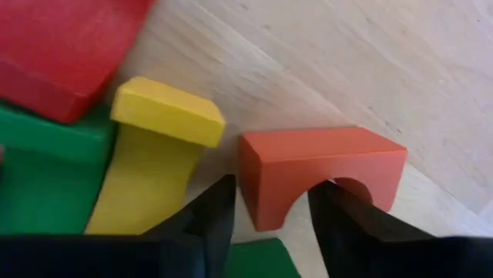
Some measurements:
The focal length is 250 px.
Prompt: Starting at the orange arch block at <320, 174> in the picture, which direction, left or right, leads horizontally to the red block at <69, 54>?
(a) right (b) left
Response: b

Prompt: With a barrier placed midway between the red block at <69, 54> and the yellow block at <153, 162>, which side of it in the image, left or right, would the arm reach to grab the red block at <69, 54>?
(a) left (b) right
Response: a

Prompt: To set a cup at the far right of the pair in the image, next to which object should it go, the orange arch block at <320, 174> or the green block at <38, 170>?
(a) the green block (b) the orange arch block
Response: b

Prompt: Do you agree or disagree: the gripper isn't to the right of the green block at <38, 170> in the wrist camera image.
(a) agree (b) disagree
Response: b

Prompt: Hit the yellow block at <153, 162> from its right side, as seen in the image: would it move toward the picture's middle?
(a) no (b) yes
Response: a

Prompt: If you read the image row by row starting at the bottom edge, which of the red block at <69, 54> or the green block at <38, 170> comes up first?
(a) the green block (b) the red block
Response: a

